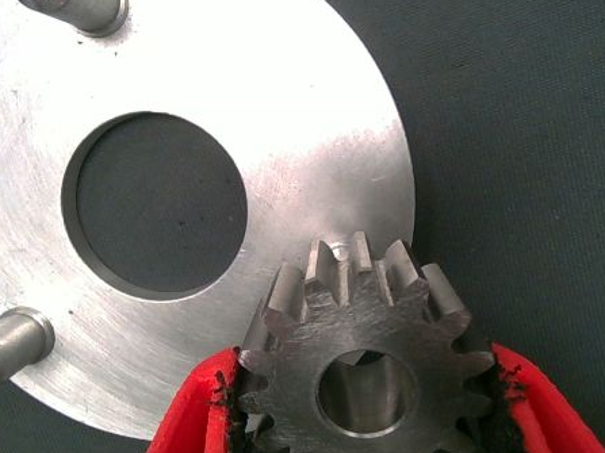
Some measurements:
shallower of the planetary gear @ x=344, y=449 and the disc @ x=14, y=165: the planetary gear
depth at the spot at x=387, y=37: 13.4 cm
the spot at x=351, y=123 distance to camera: 13.3 cm
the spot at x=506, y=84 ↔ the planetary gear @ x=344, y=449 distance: 10.0 cm
